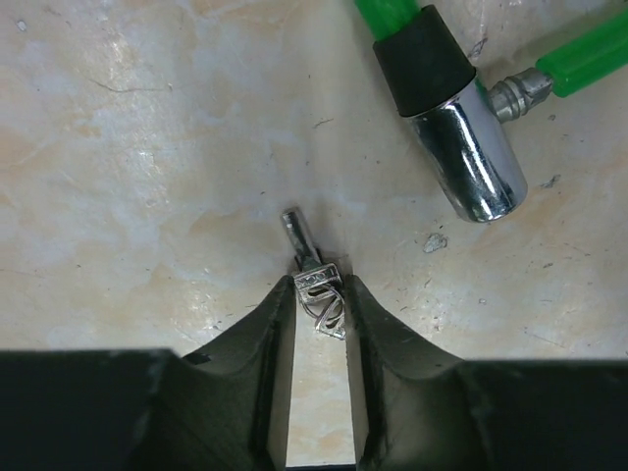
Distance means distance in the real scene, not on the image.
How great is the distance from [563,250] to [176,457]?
0.15m

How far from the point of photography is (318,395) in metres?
0.20

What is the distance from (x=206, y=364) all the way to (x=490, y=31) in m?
0.11

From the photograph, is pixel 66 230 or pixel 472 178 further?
pixel 66 230

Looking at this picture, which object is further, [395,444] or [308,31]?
[308,31]

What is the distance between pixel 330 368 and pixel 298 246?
74 mm

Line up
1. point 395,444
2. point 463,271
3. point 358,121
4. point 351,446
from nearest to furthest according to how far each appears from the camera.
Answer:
point 395,444 < point 358,121 < point 463,271 < point 351,446

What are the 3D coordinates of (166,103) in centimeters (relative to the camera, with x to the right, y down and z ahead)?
(-4.5, -3.9, 11.2)

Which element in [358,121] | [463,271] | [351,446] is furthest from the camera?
[351,446]

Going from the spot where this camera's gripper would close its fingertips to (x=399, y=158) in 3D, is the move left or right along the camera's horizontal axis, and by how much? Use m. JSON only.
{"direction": "right", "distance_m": 0.025}

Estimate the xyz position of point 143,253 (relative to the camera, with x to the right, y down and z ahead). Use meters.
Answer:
(-0.065, 0.007, 0.143)

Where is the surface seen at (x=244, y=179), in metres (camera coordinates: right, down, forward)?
(-0.024, -0.019, 0.126)

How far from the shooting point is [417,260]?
147 mm

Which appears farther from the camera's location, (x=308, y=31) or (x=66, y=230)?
(x=66, y=230)

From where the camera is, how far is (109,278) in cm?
14.9

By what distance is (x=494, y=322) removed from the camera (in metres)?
0.17

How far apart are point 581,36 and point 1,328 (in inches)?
9.18

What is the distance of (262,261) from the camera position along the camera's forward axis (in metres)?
0.15

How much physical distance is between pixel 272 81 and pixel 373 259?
73 millimetres

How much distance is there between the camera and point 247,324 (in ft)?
0.32

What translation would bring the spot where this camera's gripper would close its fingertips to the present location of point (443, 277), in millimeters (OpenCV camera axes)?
(48, -3, 2)

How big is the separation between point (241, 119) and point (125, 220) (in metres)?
0.06

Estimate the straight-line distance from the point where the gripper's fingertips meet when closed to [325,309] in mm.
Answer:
10

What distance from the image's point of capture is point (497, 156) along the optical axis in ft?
0.33

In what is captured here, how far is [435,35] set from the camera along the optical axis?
3.49 inches

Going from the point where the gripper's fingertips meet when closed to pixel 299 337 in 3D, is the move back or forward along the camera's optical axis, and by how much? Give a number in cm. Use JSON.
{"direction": "forward", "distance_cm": 2.0}

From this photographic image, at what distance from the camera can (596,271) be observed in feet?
0.50
